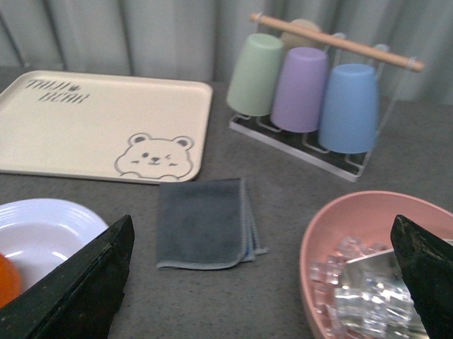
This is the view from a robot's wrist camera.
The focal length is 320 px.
The plate at (37, 232): how do the jaws need to move on all three axes to get there? Answer in a sentence.
The plate at (37, 232) is 23.8 centimetres left, 19.8 centimetres down and 19.7 centimetres forward.
In a straight line, how far is the pink bowl at (362, 214) from the fingertips? Tell me briefly.
About 28.9 centimetres.
